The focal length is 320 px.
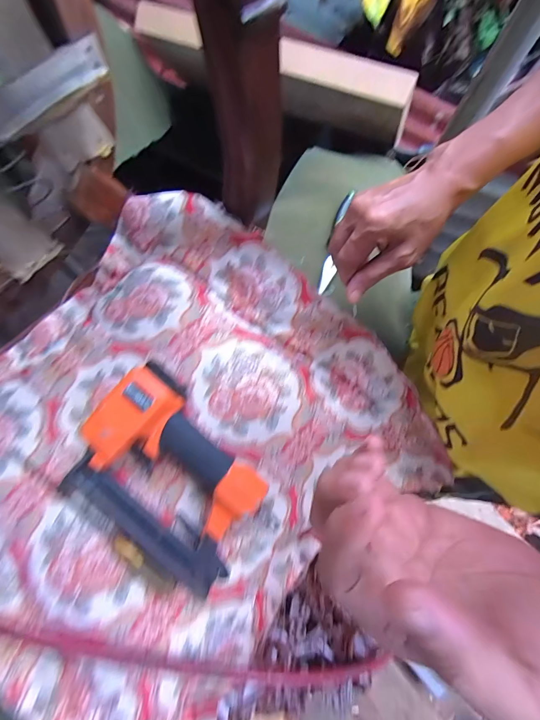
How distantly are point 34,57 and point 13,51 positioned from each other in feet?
0.067

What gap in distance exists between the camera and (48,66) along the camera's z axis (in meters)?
0.360

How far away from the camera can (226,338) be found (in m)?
0.403

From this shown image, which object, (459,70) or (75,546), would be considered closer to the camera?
(75,546)

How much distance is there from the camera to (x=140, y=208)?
43.4 cm

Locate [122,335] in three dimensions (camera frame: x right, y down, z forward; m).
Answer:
(-0.186, -0.031, 0.406)

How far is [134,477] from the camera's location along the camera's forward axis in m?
0.366

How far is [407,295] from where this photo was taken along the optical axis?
20.66 inches

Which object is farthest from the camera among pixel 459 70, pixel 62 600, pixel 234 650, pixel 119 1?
pixel 119 1

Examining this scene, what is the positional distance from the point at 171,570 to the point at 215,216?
0.399m

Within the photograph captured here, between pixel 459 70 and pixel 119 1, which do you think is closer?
pixel 459 70

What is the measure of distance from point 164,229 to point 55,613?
44.8cm

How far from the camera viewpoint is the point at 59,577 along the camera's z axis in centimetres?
33.2

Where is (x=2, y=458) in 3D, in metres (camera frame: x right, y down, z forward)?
(-0.294, 0.108, 0.355)

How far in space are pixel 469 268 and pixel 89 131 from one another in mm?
501

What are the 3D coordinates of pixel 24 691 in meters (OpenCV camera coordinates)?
(-0.244, 0.329, 0.320)

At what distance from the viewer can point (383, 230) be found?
29.1cm

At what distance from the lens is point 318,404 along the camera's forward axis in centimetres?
39.3

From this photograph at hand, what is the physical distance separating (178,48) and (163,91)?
0.172 metres

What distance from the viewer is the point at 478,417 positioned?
30.5cm

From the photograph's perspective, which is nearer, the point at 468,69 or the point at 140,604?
the point at 140,604

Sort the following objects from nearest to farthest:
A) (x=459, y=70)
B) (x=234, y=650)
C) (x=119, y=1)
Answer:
(x=234, y=650), (x=459, y=70), (x=119, y=1)

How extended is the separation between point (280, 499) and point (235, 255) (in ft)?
1.010
